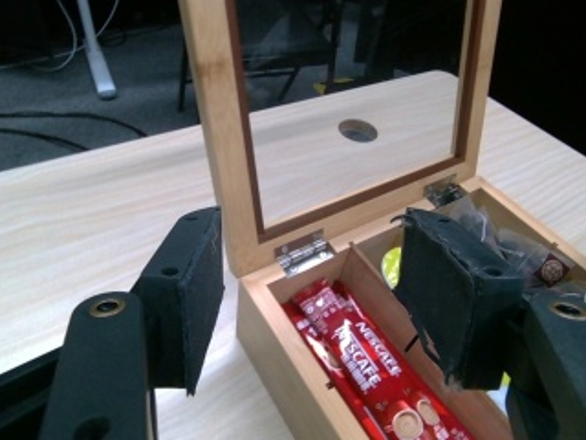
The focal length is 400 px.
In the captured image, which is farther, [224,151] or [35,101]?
[35,101]

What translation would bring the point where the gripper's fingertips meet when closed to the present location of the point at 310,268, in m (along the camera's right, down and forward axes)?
(0.005, 0.024, 0.143)

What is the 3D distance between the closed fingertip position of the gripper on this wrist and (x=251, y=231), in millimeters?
124

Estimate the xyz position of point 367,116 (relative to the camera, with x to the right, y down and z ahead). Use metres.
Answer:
(0.049, -0.069, 0.266)

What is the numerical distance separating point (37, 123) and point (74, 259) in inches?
53.69

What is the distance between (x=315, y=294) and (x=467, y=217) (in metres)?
0.13

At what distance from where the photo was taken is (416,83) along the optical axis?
283mm

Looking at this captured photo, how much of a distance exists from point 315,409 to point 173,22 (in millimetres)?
2378

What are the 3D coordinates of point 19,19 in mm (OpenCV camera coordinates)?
(-983, -720, 1384)

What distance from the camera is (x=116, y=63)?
1.76 metres

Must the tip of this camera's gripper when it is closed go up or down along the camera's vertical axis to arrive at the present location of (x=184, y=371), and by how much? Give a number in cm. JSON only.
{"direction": "down", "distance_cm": 2.2}

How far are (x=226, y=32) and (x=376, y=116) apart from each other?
0.412ft

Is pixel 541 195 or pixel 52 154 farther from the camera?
pixel 52 154

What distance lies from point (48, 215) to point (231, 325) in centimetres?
19.6

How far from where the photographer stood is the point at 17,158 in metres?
1.26

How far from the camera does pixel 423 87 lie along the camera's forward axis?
288 millimetres

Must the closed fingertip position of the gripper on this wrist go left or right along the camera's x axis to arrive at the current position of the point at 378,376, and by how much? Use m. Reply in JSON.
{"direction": "right", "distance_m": 0.042}

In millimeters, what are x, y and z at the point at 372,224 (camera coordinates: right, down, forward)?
(56, 3, 284)

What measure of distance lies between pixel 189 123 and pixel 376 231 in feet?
4.49

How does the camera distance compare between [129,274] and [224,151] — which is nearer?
[224,151]

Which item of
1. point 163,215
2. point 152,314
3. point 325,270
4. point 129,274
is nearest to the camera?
point 152,314

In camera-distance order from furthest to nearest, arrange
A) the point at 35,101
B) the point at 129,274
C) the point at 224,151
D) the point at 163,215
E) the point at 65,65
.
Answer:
the point at 65,65
the point at 35,101
the point at 163,215
the point at 129,274
the point at 224,151

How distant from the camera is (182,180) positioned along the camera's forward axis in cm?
39.8

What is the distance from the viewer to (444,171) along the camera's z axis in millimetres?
318

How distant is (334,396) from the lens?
19.8 cm

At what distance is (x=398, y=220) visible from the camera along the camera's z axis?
292mm

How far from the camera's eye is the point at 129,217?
0.36m
